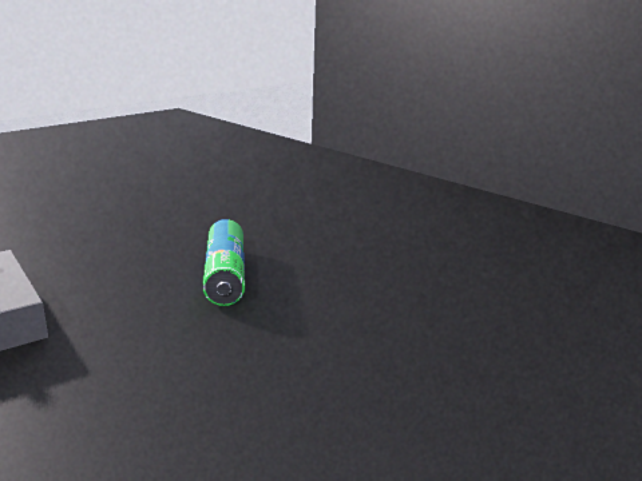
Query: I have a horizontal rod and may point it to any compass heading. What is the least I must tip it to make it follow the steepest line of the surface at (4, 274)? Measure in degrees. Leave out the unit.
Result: 0
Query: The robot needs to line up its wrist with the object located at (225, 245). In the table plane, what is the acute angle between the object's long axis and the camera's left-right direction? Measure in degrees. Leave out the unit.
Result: 83
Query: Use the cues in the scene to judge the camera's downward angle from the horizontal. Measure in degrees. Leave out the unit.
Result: 23
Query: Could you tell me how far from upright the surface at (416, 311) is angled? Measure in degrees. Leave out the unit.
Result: 90
